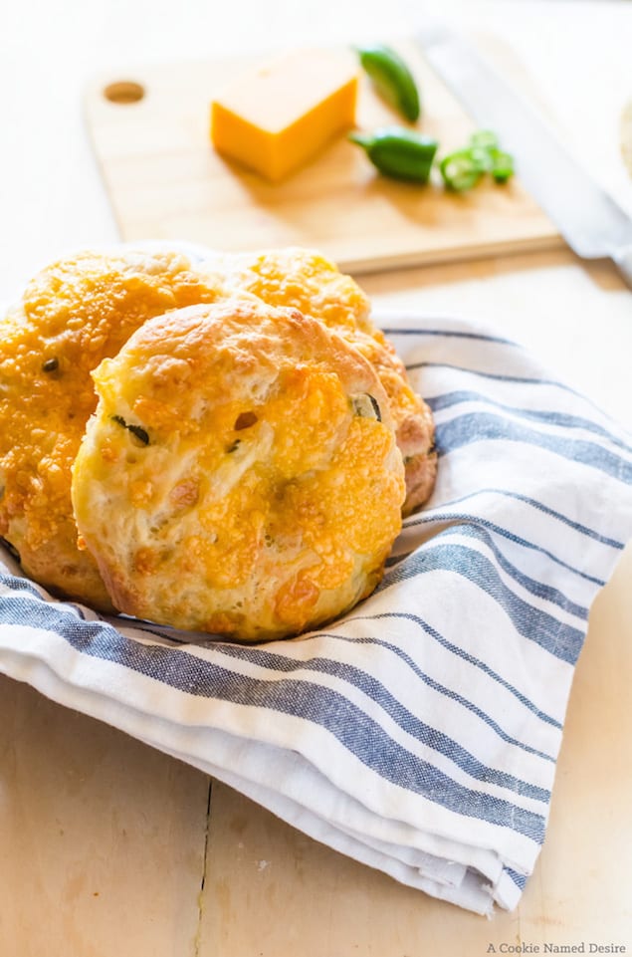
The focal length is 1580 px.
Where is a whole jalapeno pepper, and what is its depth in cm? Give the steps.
Pixel: (398, 152)
Opposite edges: (349, 134), (431, 163)
Span in the image = √((431 − 349)² + (163 − 134)²) = 87 px
Actual span ≈ 4.9 cm
Depth = focal length × actual span / span in the image = 1580 × 4.9 / 87 = 89.0 cm
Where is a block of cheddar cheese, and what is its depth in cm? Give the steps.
Pixel: (286, 111)
Opposite edges: (218, 151), (356, 68)
Span in the image = √((356 − 218)² + (151 − 68)²) = 161 px
Actual span ≈ 9.2 cm
Depth = focal length × actual span / span in the image = 1580 × 9.2 / 161 = 90.3 cm
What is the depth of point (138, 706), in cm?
59.8
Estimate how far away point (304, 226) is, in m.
0.873
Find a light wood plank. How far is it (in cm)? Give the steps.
Pixel: (314, 196)
Opposite edges: (95, 144), (556, 232)
Span in the image = √((556 − 95)² + (232 − 144)²) = 469 px
Actual span ≈ 26.5 cm
Depth = focal length × actual span / span in the image = 1580 × 26.5 / 469 = 89.3 cm
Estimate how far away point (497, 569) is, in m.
0.654
